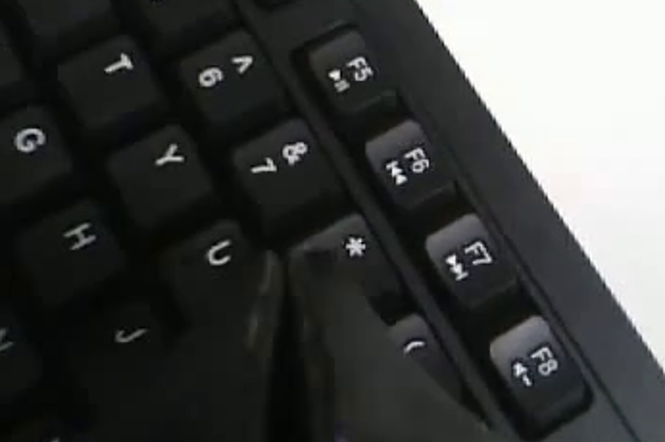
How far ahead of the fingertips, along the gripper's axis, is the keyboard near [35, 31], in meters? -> 0.058 meters.
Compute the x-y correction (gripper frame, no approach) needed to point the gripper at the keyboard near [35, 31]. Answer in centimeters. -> 4.2 centimeters left / 2.8 centimeters up.
